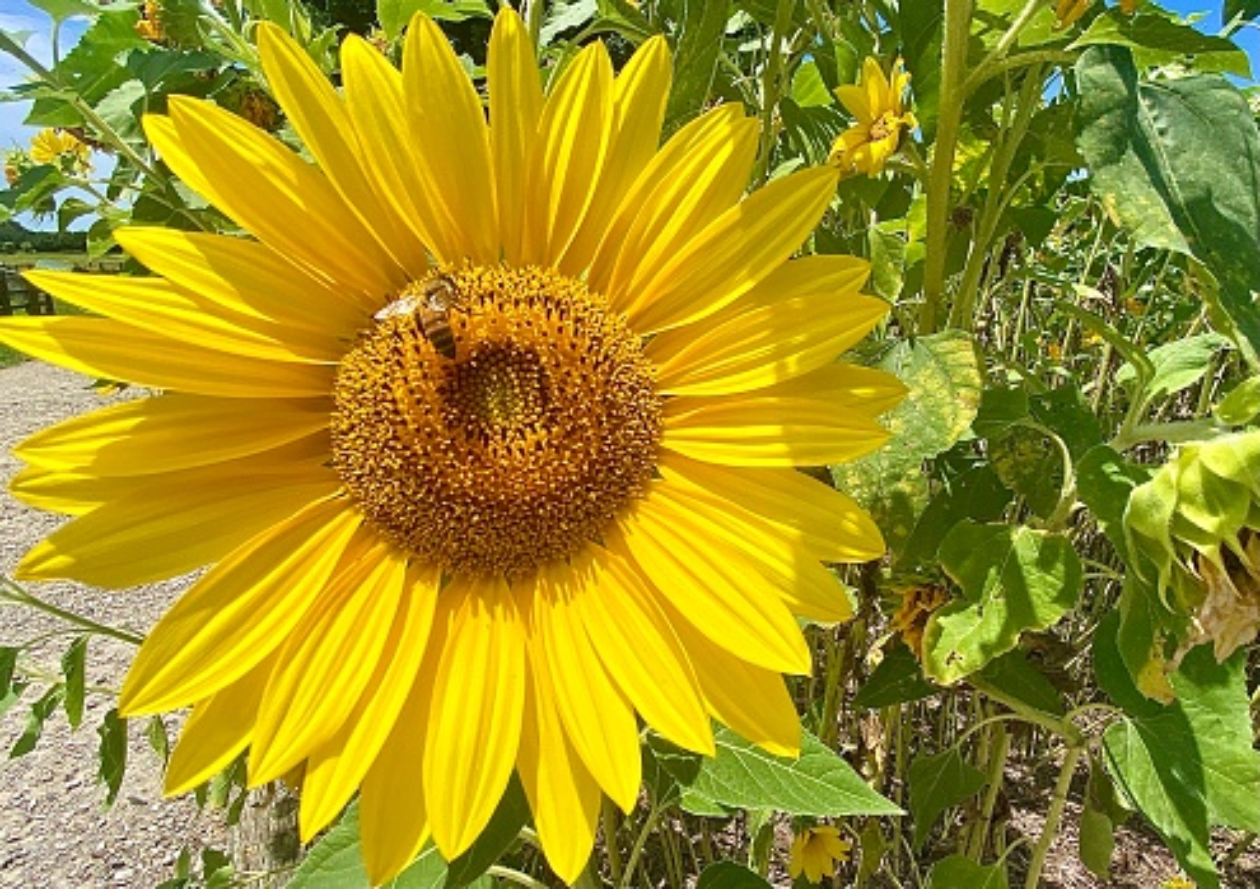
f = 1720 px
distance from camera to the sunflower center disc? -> That's 37.7 centimeters.
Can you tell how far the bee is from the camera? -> About 36.8 centimeters from the camera.
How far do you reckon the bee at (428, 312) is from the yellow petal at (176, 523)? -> The distance is about 6.9 centimeters.
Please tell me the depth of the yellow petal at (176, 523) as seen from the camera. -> 34.6 centimeters, roughly.
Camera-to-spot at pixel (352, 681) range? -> About 34.9 centimeters.
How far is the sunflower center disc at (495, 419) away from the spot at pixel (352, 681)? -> I get 6.6 centimeters.
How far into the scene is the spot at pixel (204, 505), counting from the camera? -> The spot at pixel (204, 505) sits about 35.4 centimeters away.
